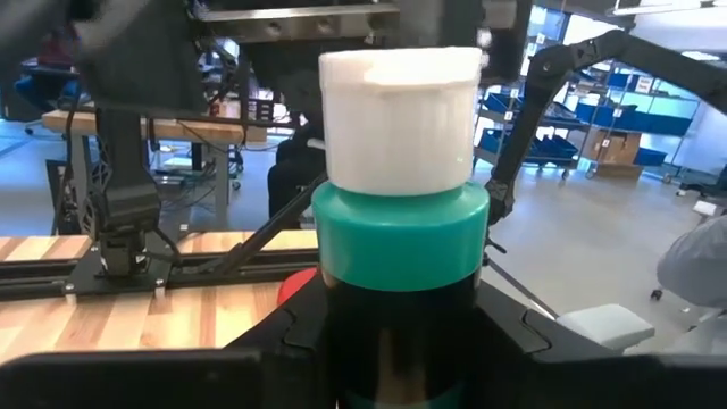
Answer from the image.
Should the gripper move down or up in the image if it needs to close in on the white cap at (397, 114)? up
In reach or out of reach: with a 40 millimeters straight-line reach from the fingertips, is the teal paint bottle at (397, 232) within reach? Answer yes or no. no
